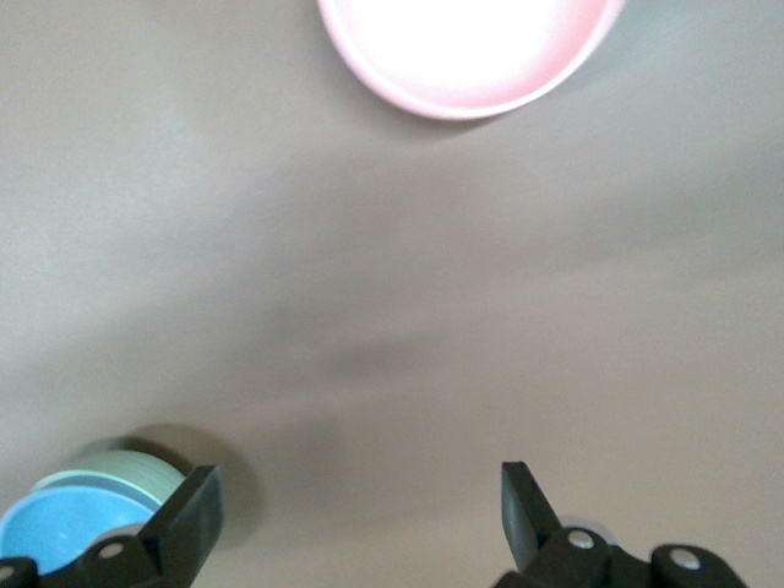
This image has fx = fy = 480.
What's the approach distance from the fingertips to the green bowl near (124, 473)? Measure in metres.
0.143
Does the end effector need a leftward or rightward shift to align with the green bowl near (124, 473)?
left
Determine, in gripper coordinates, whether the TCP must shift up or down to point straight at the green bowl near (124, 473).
down
